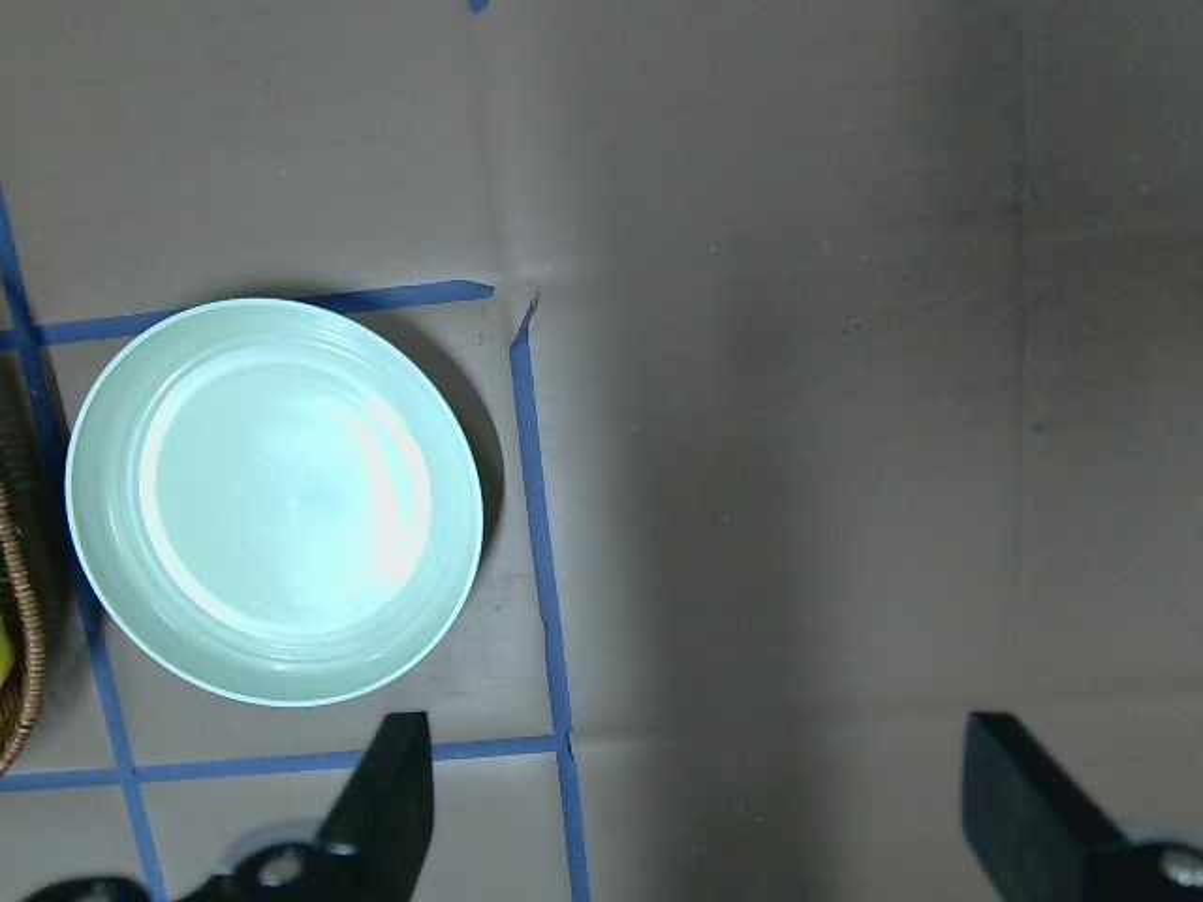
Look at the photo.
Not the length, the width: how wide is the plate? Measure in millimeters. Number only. 197
